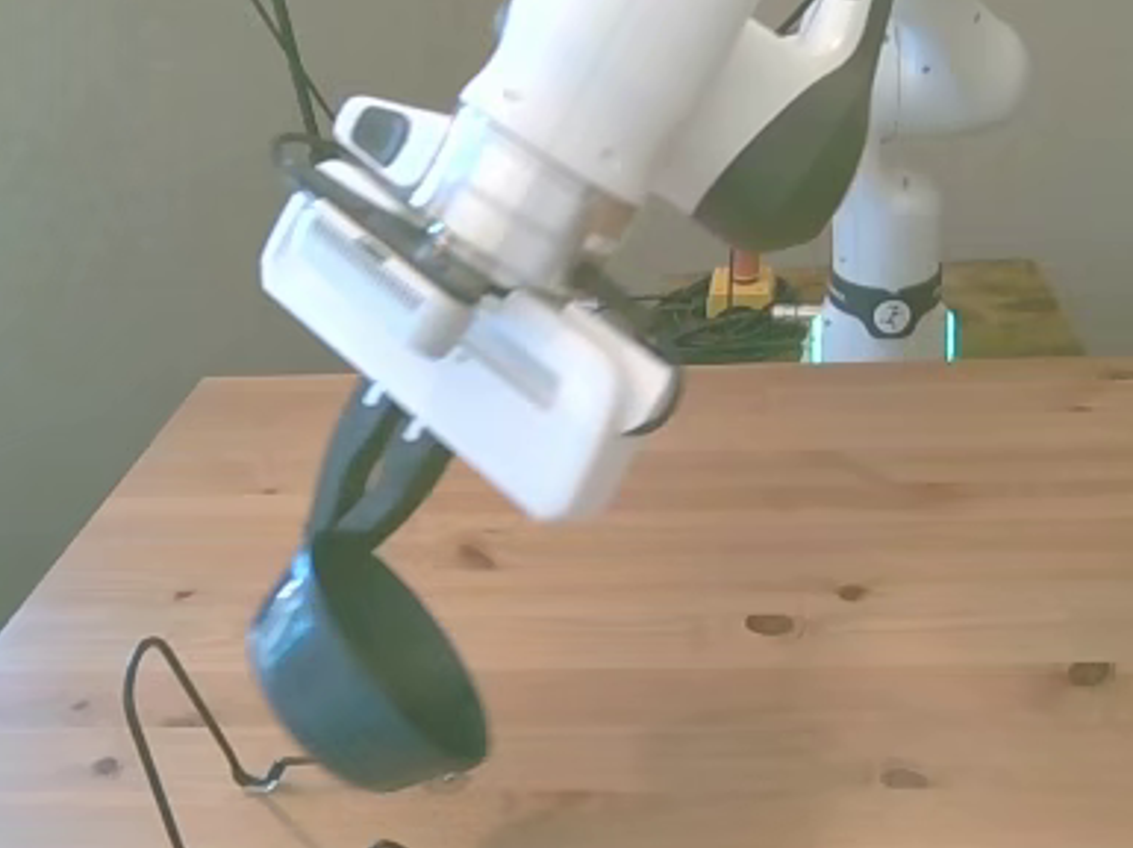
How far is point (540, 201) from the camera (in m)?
0.449
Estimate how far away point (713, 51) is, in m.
0.451
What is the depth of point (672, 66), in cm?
44.2
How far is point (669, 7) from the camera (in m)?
0.431
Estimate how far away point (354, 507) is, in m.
0.514
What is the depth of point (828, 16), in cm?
57.8
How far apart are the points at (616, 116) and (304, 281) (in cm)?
17.4
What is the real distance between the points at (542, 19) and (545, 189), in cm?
6.3
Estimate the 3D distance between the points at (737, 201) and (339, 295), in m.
0.185
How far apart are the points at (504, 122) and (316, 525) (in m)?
0.206
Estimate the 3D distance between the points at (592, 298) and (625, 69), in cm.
9.1
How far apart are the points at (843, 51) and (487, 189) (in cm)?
21.6
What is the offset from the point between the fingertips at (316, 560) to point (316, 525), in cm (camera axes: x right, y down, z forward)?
0.5, -1.8, -1.4
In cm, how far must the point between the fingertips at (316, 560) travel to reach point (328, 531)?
2.6
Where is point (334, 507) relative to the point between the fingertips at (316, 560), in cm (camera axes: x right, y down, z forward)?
1.5, -2.6, -1.9
